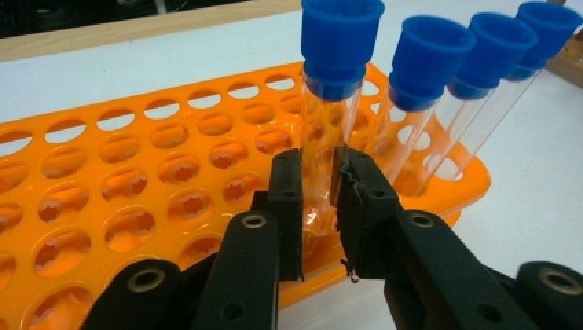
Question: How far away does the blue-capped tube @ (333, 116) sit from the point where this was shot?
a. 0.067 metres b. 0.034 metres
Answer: a.

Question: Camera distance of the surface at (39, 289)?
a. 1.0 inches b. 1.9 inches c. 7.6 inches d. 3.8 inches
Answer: d.

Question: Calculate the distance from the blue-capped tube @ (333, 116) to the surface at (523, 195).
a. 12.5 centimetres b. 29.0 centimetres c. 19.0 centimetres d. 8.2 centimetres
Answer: c.

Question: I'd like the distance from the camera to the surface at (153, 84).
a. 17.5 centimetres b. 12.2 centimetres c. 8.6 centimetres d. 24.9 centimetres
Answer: d.

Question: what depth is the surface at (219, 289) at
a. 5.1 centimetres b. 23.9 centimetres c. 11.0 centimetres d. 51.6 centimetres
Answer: a.

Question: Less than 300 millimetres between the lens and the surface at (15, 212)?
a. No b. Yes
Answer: b.

